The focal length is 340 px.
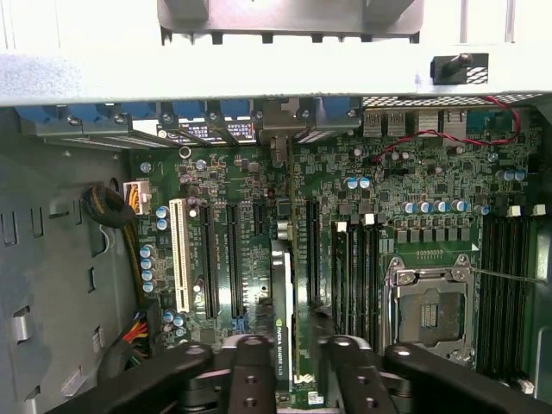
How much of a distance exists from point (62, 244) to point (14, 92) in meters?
0.097

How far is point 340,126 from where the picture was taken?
15.2 centimetres

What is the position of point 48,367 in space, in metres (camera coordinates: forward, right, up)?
(0.163, -0.110, -0.076)

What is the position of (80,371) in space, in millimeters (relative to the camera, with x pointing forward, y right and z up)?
(189, -110, -90)

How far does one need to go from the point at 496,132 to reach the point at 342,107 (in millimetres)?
190

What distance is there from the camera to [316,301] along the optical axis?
0.892 ft

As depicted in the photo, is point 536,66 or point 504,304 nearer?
point 536,66

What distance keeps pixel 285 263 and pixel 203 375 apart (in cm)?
11.1

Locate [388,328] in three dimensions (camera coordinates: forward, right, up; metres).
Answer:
(0.277, 0.093, -0.096)

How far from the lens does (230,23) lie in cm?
26.1

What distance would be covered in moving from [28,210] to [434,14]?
1.016 feet

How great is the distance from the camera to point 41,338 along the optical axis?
0.520ft

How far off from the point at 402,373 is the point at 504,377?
260mm

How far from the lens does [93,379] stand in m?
0.201

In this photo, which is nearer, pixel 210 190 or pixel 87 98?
pixel 87 98

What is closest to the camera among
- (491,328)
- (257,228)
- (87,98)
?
(87,98)

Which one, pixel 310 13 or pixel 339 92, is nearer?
pixel 339 92

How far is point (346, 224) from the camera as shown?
25.3 centimetres

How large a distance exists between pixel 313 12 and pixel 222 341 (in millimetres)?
271

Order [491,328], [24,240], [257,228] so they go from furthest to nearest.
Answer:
[491,328] → [257,228] → [24,240]

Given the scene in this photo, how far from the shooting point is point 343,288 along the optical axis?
0.892 ft

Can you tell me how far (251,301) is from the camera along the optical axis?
0.272m

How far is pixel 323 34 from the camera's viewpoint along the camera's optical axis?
0.269 meters
